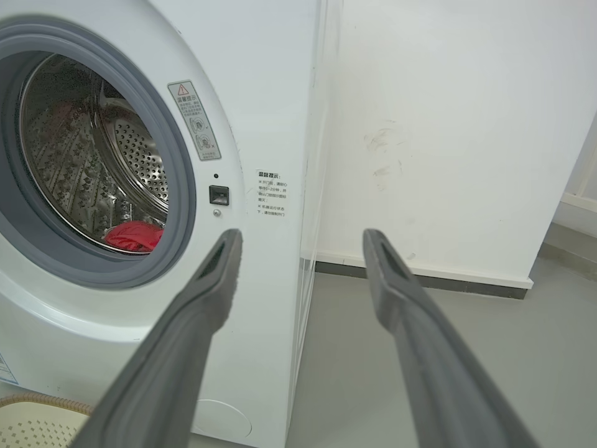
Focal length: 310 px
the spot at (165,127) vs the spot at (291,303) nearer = the spot at (165,127)
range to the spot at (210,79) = 0.281 metres
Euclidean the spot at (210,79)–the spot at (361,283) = 0.868 metres
